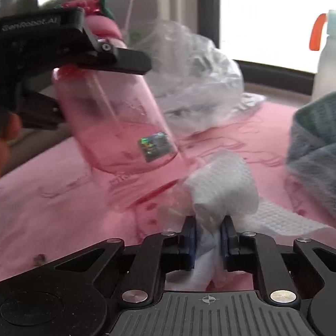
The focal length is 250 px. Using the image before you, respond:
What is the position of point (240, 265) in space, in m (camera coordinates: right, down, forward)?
(0.027, 0.038, 0.089)

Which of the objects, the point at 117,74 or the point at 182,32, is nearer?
the point at 117,74

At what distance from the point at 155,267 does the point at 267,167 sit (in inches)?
7.47

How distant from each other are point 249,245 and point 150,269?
0.04 metres

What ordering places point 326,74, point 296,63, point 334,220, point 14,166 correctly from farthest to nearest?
point 296,63
point 14,166
point 326,74
point 334,220

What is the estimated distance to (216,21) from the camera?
21.16 inches

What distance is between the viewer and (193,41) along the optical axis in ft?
1.09

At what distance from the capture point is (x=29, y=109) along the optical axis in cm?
17.6

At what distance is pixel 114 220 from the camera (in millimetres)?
186

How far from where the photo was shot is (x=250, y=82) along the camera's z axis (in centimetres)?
51.0

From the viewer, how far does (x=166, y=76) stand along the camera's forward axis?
338 mm

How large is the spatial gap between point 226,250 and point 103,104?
0.460 feet

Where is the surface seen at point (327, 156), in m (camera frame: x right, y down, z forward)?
(0.124, -0.010, 0.170)

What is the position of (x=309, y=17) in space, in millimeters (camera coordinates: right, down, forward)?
(274, -317, 390)

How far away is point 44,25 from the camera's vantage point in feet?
0.39

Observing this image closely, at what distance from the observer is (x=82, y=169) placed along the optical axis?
253 millimetres

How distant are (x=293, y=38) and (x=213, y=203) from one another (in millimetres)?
494

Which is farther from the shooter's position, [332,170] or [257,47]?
[257,47]

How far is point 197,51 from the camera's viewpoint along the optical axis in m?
0.33

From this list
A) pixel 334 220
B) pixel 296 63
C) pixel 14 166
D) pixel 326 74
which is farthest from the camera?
pixel 296 63

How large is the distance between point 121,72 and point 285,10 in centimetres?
46.2

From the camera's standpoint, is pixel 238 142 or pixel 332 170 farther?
pixel 238 142

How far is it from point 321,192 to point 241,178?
0.10m
